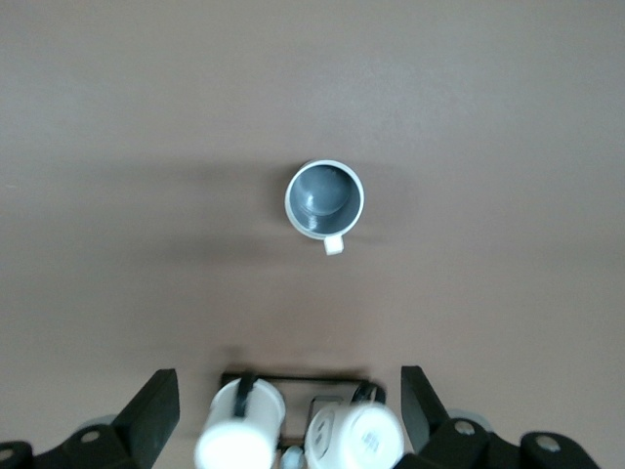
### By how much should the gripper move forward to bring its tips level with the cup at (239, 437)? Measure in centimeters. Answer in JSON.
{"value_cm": 22.8}

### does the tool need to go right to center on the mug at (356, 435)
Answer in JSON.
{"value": true}

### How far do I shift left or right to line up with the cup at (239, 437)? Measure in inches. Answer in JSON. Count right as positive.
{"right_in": -2.7}

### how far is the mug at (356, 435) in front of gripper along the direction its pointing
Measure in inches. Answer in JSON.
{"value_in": 9.0}

